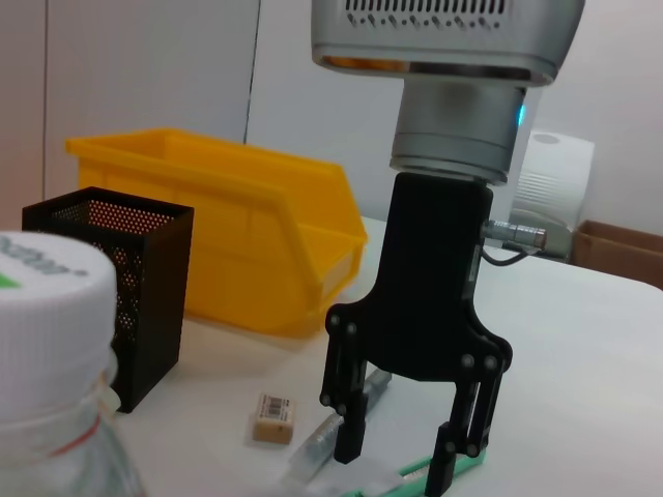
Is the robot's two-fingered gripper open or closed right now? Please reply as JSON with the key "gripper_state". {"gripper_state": "open"}
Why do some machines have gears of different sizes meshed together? Gears of different sizes let a machine trade speed for turning force, or the other way round.
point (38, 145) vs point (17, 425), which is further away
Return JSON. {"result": "point (38, 145)"}
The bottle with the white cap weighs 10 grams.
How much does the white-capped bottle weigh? 10 grams
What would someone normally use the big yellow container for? Storing small parts or items
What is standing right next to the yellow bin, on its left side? A black mesh holder
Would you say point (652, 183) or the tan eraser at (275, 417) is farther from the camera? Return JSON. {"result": "point (652, 183)"}
